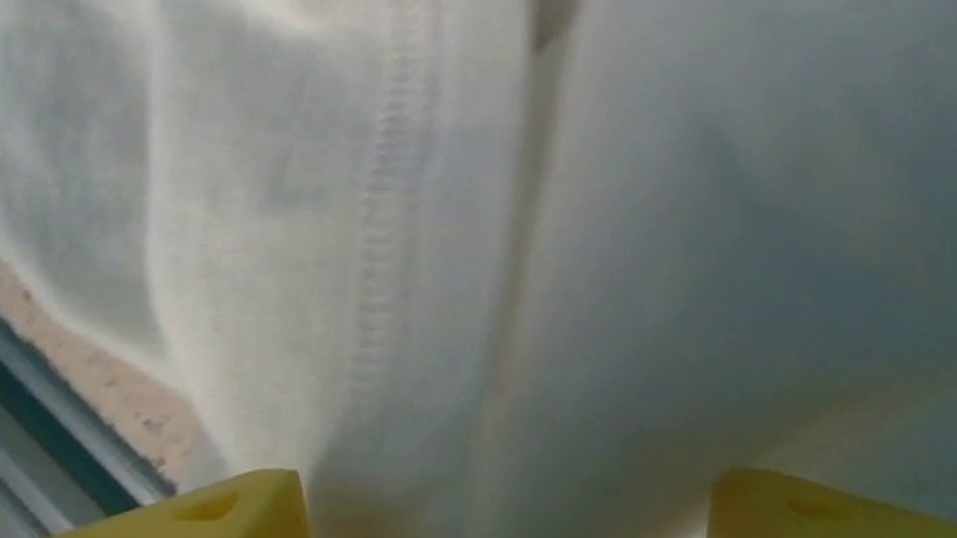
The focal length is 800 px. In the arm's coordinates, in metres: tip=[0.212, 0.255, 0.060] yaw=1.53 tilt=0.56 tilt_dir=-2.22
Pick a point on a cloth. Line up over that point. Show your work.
Cloth: pixel (502, 255)
Going straight down, the gripper lands at: (506, 508)
Gap right in the picture ~ -0.006 m
Gap up in the picture ~ 0.028 m
Picture right, in the arm's axes = (cos(yaw), sin(yaw)) = (cos(1.53), sin(1.53)) = (0.041, 0.999)
Picture up, in the arm's axes = (-sin(yaw), cos(yaw)) = (-0.999, 0.041)
Move = gap right * picture right + gap up * picture up = -0.006 * (0.041, 0.999) + 0.028 * (-0.999, 0.041) = (-0.028, -0.005) m
Goal = tip + move = (0.212, 0.255) + (-0.028, -0.005) = (0.184, 0.250) m
Length of the move = sqrt((-0.028)**2 + (-0.005)**2) = 0.028 m
Lined up before moving (within 0.02 m)? 0.028 >= 0.02, so no
